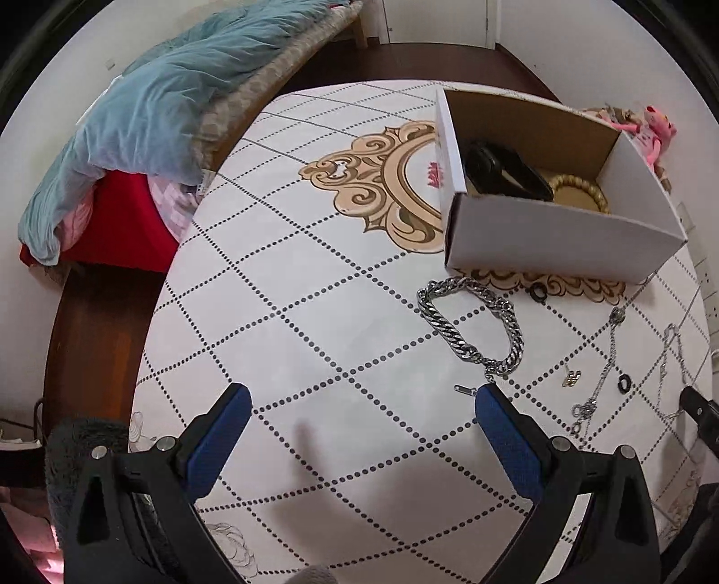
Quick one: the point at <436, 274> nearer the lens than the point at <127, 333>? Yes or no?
yes

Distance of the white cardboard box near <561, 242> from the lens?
approximately 125mm

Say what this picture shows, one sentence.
A gripper with blue pads is over a white patterned table that has an open box and several pieces of jewelry on it, with a bed in the background.

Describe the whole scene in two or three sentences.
A two-fingered gripper reaches over a table in a bedroom, where a chunky silver chain bracelet, thinner chains and a few small dark rings lie next to an open white box. The box holds a black item and a gold-colored beaded bracelet. Behind the table there's a bed with a rumpled blue cover on the left, a pink plush toy on the right, and a dark wood floor leading to a white door.

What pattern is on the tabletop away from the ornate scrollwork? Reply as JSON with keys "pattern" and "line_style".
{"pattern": "diamond lattice", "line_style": "dotted"}

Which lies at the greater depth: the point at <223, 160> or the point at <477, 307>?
the point at <223, 160>

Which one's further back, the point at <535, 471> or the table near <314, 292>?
the table near <314, 292>

